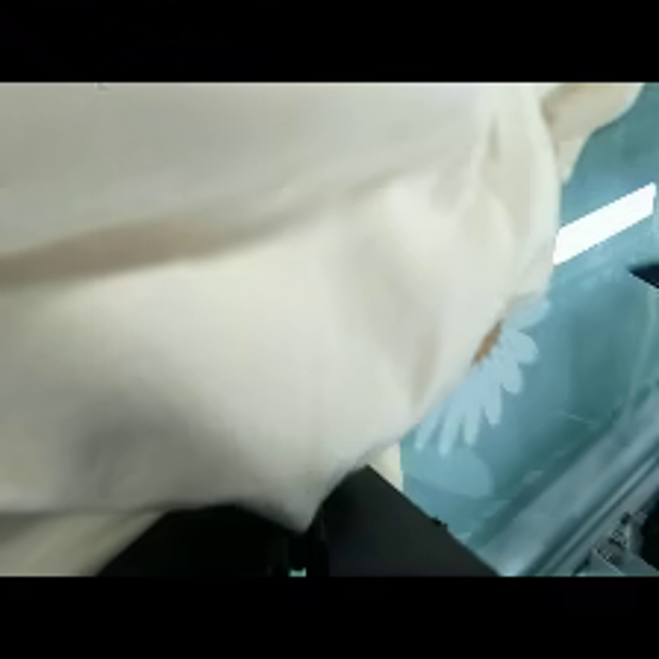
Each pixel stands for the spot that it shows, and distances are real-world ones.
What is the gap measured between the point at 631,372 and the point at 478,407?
0.177 meters

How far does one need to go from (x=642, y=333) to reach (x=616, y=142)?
0.146m

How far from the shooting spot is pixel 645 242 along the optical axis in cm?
41.2

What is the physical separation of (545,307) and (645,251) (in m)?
0.109

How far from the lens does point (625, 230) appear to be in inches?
15.35

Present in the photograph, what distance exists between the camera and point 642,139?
1.218 feet

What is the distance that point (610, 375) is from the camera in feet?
1.417

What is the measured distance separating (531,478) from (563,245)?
133 mm

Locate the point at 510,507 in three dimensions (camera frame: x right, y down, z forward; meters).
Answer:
(0.111, 0.091, 0.387)

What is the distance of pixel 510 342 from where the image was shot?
336mm

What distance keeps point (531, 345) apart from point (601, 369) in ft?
0.314

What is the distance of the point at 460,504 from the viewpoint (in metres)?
0.347

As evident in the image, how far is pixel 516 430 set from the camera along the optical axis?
1.197 feet

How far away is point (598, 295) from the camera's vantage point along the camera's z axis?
1.277 ft

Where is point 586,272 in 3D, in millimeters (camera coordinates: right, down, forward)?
(147, -36, 371)

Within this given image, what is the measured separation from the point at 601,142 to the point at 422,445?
0.175 metres

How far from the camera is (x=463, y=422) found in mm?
325

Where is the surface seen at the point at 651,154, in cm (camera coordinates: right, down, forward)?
(18.7, -10.1, 38.3)
